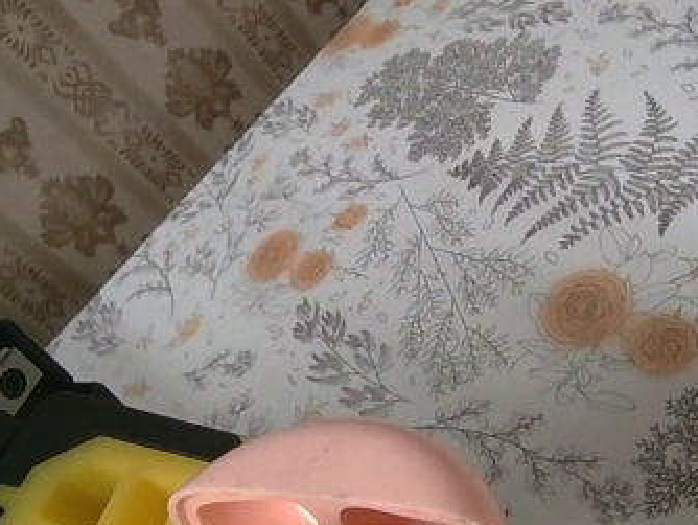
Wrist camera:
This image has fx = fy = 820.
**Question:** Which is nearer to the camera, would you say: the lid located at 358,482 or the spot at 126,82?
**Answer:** The closer one is the lid located at 358,482.

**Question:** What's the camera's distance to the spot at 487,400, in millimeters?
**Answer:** The depth is 338 millimeters.

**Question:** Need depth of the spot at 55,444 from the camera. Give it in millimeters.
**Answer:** The spot at 55,444 sits about 133 millimeters away.

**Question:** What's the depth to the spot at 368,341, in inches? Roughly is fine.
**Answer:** The camera is 16 inches from the spot at 368,341.

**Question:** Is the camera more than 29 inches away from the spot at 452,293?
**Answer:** No.

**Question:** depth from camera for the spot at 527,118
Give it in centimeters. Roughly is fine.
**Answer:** I'd say 44 centimeters.

